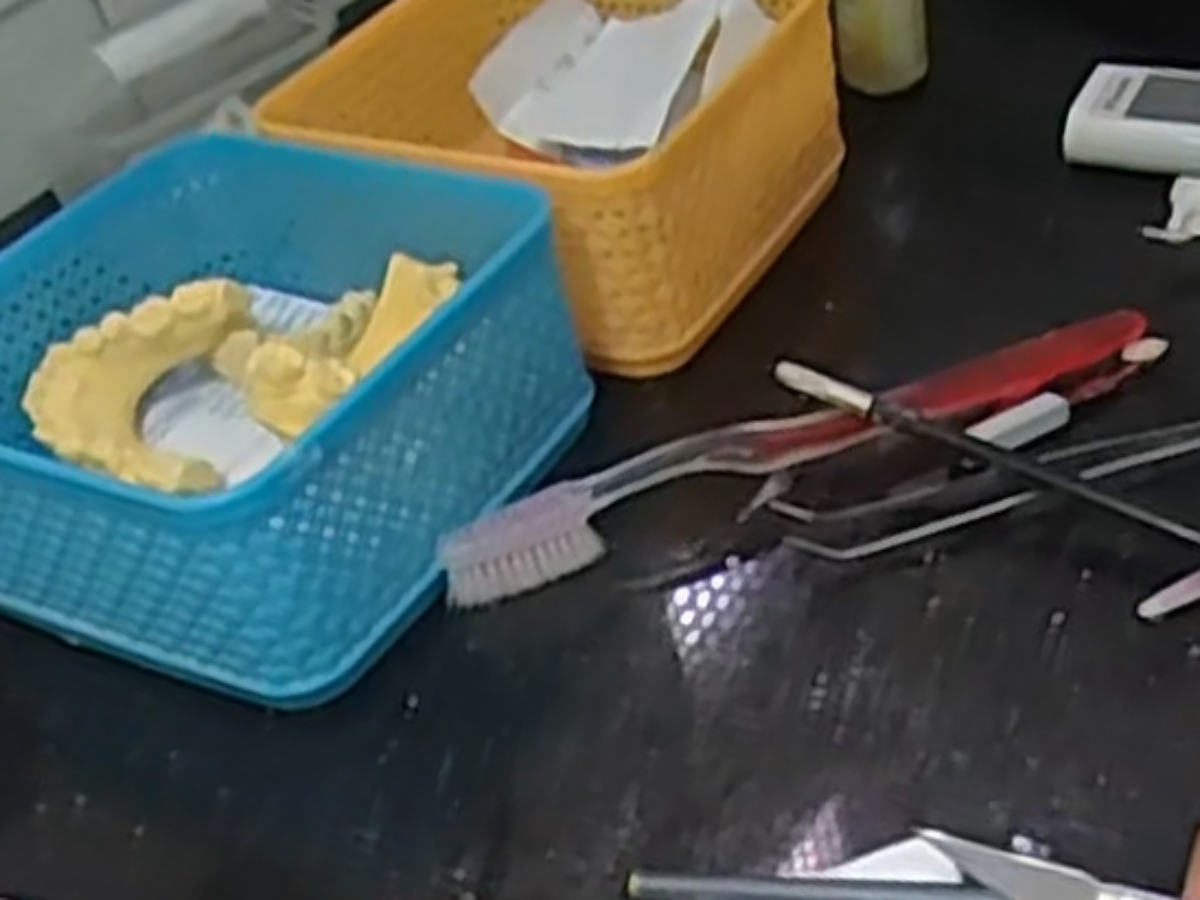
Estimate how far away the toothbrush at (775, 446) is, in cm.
40.2
